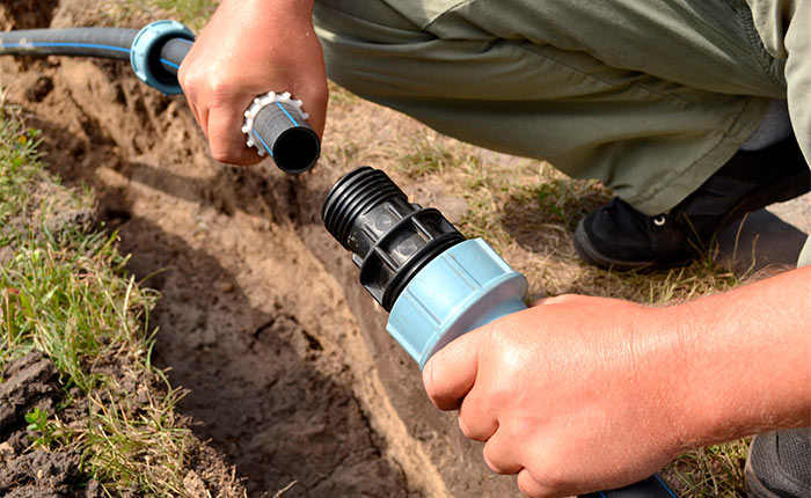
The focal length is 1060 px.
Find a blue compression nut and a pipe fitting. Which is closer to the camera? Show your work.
Blue compression nut: at (454, 298), depth ≈ 57.3 cm
Pipe fitting: at (153, 55), depth ≈ 78.2 cm
Comparison: 57.3 < 78.2
Closer: blue compression nut
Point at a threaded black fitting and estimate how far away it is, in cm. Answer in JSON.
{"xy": [385, 231], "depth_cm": 60.7}
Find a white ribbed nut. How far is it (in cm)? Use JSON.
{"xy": [263, 104], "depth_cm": 65.4}
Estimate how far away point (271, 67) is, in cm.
66.4
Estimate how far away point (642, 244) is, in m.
0.83
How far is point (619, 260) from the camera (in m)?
0.84
